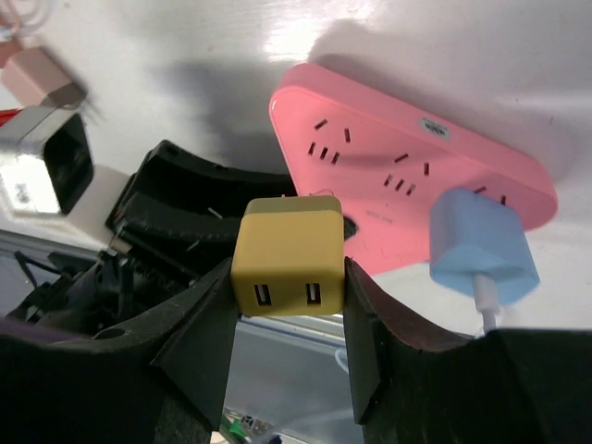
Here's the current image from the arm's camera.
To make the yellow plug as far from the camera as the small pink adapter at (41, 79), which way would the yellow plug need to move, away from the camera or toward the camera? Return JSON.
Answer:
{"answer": "away from the camera"}
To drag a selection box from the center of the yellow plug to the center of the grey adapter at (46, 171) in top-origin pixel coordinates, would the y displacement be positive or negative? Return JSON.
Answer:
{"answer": "negative"}
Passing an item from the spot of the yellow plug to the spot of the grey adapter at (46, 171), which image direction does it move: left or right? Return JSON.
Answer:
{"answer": "left"}
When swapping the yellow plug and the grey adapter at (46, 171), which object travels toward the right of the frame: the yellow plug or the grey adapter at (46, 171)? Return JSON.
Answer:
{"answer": "the grey adapter"}
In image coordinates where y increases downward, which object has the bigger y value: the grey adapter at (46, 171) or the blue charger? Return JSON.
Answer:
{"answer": "the blue charger"}
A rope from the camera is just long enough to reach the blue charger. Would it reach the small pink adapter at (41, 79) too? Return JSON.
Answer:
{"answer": "no"}
